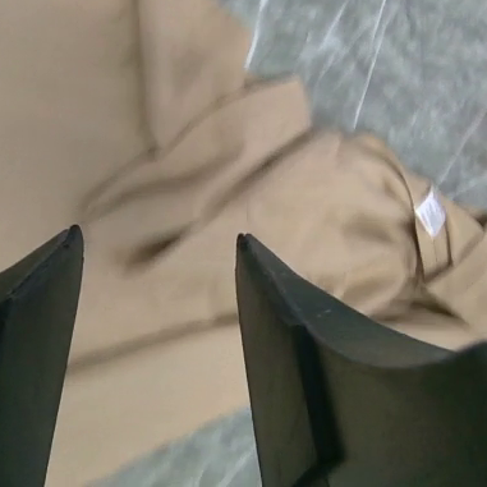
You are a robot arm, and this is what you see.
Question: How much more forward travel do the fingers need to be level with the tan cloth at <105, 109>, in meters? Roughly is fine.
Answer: 0.13 meters forward.

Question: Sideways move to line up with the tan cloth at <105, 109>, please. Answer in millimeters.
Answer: For the tan cloth at <105, 109>: 37 millimeters left.

